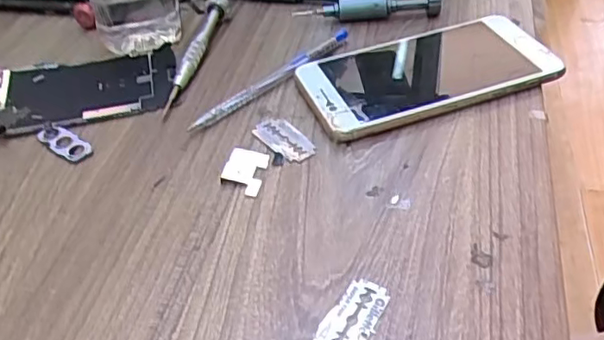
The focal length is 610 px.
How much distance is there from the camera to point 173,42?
448 mm

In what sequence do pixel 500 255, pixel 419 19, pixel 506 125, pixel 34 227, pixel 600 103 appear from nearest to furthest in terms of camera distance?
pixel 500 255 < pixel 34 227 < pixel 506 125 < pixel 419 19 < pixel 600 103

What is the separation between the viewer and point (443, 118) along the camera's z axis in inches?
13.99

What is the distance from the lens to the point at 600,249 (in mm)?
1238

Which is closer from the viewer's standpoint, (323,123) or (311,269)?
(311,269)

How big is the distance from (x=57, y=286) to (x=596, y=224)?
1.215 m

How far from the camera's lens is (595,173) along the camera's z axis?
55.10 inches

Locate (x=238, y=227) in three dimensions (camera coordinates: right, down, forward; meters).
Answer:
(-0.032, 0.029, 0.305)

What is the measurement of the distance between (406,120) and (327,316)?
0.446 ft

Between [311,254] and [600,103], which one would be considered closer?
[311,254]

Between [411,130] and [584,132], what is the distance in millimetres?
1270

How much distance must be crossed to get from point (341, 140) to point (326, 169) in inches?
0.88

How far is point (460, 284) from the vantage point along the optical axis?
0.269m

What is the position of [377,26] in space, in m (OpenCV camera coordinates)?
(0.055, -0.104, 0.441)

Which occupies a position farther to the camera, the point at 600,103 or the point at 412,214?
the point at 600,103

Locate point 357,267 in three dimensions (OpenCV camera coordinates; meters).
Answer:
(0.026, 0.045, 0.280)

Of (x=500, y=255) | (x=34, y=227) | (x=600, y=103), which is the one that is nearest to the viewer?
(x=500, y=255)

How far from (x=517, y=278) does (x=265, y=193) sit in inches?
5.14

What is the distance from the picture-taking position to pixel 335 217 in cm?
30.5

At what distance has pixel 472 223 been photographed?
294mm

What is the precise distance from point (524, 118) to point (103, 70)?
11.03 inches

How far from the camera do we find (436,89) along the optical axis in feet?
1.528

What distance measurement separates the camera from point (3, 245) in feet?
1.005
